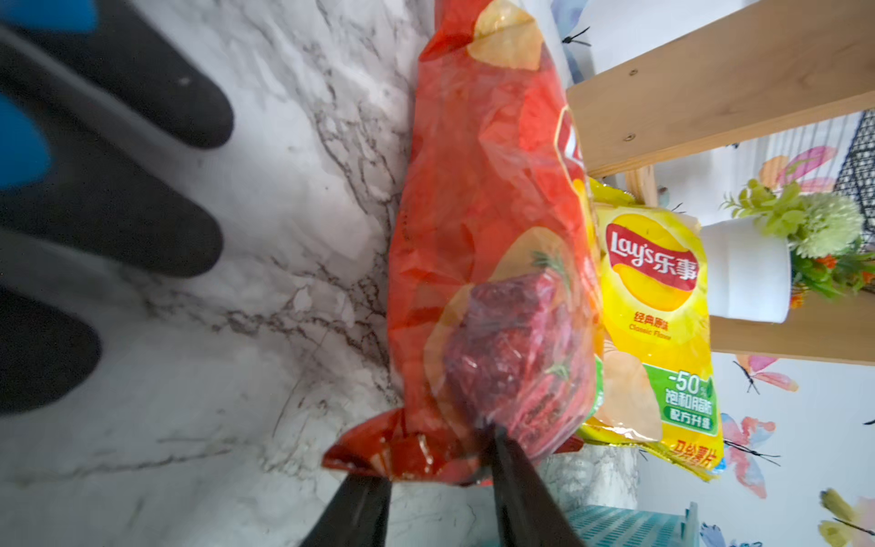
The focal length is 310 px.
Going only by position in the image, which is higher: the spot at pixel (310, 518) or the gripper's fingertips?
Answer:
the gripper's fingertips
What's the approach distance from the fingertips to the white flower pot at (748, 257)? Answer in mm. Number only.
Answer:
255
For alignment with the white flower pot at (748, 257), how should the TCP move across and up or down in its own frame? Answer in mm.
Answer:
right by 346, down by 47
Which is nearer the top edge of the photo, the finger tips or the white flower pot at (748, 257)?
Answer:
the white flower pot at (748, 257)
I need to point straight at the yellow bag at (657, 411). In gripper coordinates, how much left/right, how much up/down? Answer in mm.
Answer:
right by 140, down by 74
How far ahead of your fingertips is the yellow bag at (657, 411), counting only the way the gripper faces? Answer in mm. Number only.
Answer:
79
